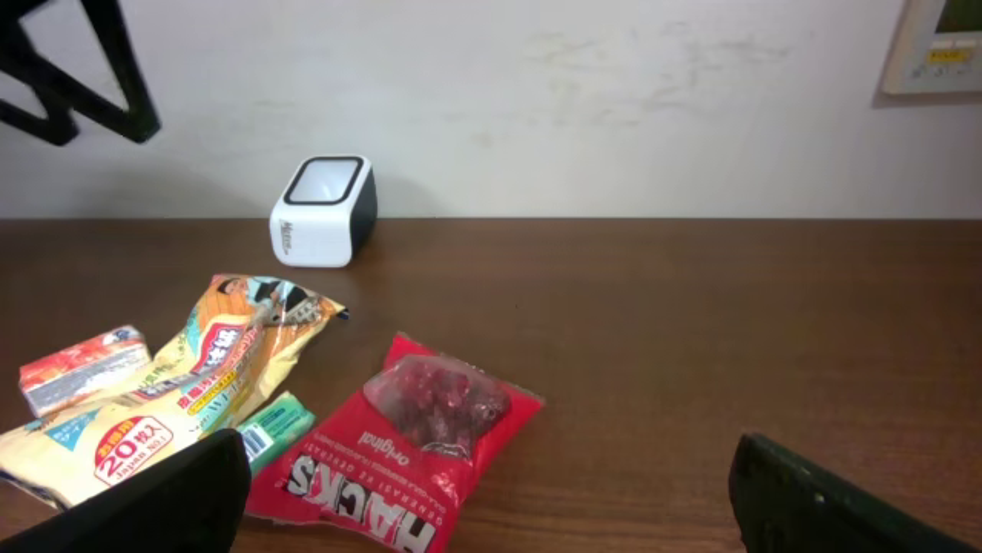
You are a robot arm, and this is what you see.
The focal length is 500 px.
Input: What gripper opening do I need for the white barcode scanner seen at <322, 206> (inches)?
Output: 4.6
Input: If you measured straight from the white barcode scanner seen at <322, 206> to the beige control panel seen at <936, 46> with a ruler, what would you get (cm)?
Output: 62.7
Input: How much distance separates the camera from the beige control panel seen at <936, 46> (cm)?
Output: 48.0
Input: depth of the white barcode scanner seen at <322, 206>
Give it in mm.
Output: 518
